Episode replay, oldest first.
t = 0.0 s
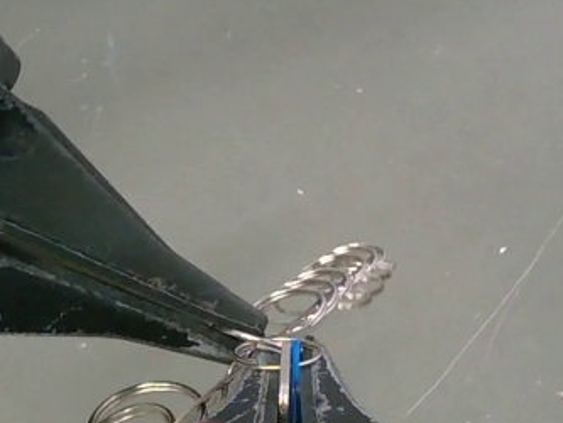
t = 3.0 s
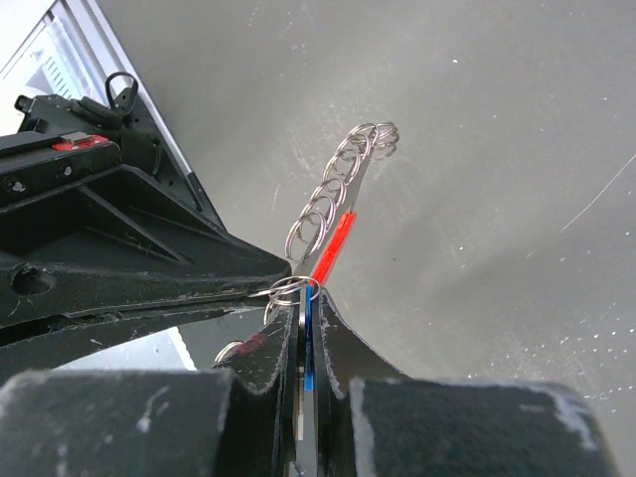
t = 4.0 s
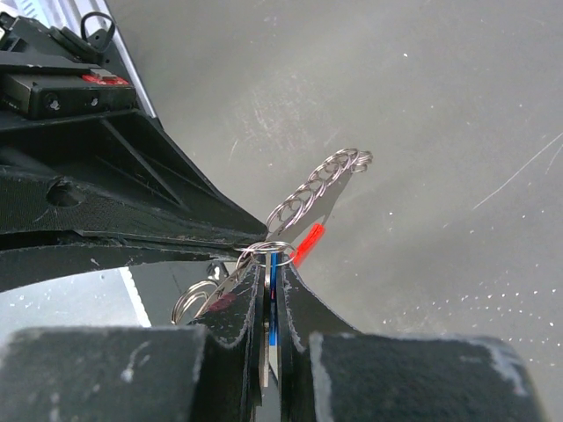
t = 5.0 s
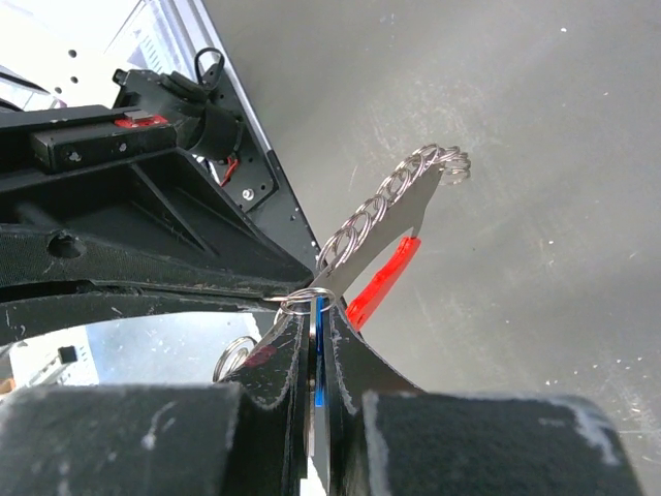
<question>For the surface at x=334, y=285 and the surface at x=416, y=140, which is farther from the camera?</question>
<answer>the surface at x=416, y=140</answer>
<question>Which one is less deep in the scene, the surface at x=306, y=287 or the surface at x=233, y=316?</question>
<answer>the surface at x=306, y=287</answer>
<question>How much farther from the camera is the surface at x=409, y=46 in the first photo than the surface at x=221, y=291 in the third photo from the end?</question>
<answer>433 mm</answer>
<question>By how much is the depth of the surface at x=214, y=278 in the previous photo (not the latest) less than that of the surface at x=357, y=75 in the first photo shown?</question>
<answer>143 mm</answer>
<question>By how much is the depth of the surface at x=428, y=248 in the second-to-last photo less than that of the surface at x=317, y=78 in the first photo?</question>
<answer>192 mm</answer>
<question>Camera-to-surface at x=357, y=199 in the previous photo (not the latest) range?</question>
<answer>approximately 367 mm</answer>
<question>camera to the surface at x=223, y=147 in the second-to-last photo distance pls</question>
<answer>approximately 410 mm</answer>
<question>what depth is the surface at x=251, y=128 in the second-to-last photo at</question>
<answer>approximately 402 mm</answer>
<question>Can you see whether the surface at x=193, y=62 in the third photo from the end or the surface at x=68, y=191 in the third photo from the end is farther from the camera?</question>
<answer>the surface at x=193, y=62 in the third photo from the end</answer>
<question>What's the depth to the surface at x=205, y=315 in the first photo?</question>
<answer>approximately 142 mm</answer>
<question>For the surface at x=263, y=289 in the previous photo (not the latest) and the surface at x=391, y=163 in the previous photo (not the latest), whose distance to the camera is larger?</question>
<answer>the surface at x=391, y=163 in the previous photo (not the latest)</answer>
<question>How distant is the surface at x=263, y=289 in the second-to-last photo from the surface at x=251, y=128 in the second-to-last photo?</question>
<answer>approximately 323 mm</answer>
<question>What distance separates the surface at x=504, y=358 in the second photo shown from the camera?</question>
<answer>approximately 327 mm</answer>
